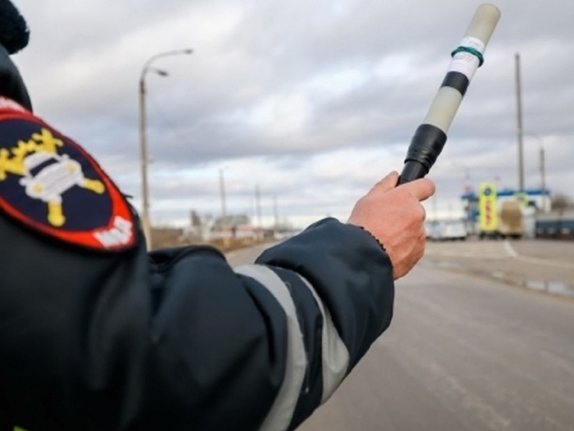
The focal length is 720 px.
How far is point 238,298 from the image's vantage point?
1.11 meters

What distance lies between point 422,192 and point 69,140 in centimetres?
75

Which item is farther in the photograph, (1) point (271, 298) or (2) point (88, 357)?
(1) point (271, 298)

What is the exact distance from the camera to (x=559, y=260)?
25.1 m

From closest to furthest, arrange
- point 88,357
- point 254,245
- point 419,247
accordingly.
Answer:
point 88,357
point 419,247
point 254,245

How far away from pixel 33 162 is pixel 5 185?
0.19ft

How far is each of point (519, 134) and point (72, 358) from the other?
168ft

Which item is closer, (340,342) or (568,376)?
(340,342)

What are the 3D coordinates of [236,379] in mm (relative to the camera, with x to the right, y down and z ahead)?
(-74, 241, 1054)

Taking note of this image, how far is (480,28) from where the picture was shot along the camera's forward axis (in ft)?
5.71

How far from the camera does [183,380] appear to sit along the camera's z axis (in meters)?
1.01

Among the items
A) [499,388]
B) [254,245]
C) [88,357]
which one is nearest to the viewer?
[88,357]

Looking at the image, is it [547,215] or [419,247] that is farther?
[547,215]

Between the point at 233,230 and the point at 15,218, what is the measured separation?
252 ft

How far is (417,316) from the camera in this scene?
11884mm

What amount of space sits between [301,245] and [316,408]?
0.29 metres

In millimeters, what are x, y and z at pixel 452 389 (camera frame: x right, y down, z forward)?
(1513, 1586, 6562)

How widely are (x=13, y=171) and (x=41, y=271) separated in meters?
0.15

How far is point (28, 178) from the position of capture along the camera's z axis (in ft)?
3.25

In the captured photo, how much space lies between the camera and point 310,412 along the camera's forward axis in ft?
3.94

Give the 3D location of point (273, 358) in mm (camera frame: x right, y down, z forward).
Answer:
(-20, 218, 1098)

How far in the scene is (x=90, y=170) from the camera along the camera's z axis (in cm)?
109

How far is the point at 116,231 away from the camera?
104cm
